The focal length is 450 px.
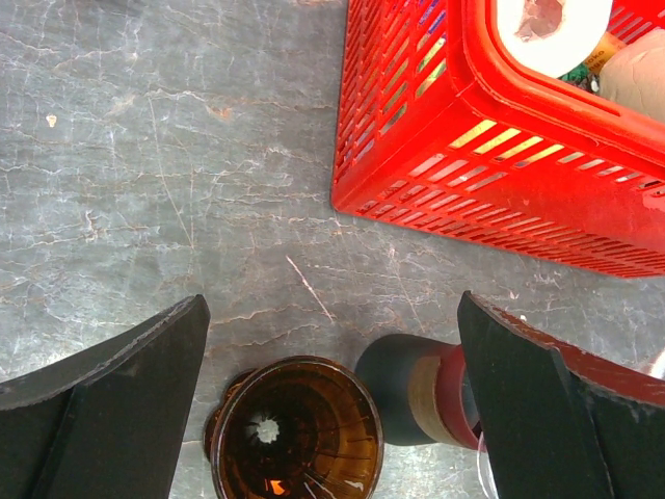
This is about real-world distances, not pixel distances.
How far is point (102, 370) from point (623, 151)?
22.3 centimetres

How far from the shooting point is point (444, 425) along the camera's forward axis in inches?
10.67

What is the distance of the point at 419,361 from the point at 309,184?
18.2 cm

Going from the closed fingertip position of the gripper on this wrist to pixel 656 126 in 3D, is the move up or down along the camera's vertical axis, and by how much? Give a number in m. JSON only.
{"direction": "up", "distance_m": 0.073}

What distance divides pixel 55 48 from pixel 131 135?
8.6cm

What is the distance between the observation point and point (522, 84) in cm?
17.2

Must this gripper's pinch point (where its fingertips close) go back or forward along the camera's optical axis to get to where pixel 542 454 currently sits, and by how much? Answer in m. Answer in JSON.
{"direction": "back", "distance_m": 0.059}

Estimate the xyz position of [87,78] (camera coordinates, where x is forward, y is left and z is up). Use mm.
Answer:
(347, 189, 132)

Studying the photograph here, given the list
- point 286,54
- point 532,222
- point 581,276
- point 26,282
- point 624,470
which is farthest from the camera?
point 581,276

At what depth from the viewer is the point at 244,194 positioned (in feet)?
1.22

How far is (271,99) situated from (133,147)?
12.7cm

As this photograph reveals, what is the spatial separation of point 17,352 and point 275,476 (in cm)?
18.8

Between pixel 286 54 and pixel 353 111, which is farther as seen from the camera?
pixel 286 54

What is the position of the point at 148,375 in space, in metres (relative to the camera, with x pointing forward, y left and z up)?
(0.103, 0.042, -0.029)

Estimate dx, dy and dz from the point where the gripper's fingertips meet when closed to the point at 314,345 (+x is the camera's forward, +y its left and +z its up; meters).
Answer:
(0.214, 0.015, -0.059)

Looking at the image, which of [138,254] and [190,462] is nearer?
[190,462]

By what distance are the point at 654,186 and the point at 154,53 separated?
0.38 meters

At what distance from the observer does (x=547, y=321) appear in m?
0.47

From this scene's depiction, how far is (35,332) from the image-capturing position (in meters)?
0.29

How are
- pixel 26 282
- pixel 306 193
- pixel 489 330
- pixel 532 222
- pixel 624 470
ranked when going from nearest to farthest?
pixel 624 470, pixel 489 330, pixel 26 282, pixel 532 222, pixel 306 193

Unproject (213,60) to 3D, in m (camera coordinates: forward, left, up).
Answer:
(0.392, 0.104, 0.165)

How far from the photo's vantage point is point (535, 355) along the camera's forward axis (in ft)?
0.31

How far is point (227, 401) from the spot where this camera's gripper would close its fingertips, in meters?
0.14

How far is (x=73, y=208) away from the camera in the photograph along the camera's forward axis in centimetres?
32.1

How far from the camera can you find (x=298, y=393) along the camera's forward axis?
1.025ft

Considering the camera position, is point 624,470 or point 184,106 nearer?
point 624,470

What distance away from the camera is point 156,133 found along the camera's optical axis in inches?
14.04
